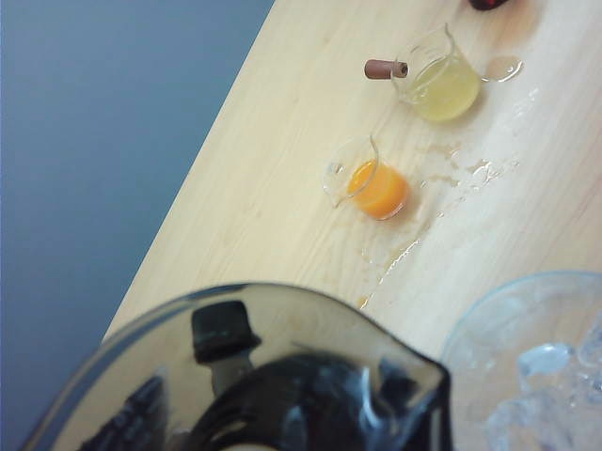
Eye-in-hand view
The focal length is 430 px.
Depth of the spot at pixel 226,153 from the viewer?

Approximately 65cm

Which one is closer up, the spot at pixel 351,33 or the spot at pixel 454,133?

The spot at pixel 454,133

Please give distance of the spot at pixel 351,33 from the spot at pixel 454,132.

Approximately 24cm

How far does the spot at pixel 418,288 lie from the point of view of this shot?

Approximately 35cm

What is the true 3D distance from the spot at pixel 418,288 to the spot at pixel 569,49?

Approximately 23cm

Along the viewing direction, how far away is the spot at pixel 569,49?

Approximately 35cm

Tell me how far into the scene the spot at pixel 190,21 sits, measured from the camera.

Approximately 64cm

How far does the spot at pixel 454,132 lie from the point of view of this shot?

Approximately 39cm

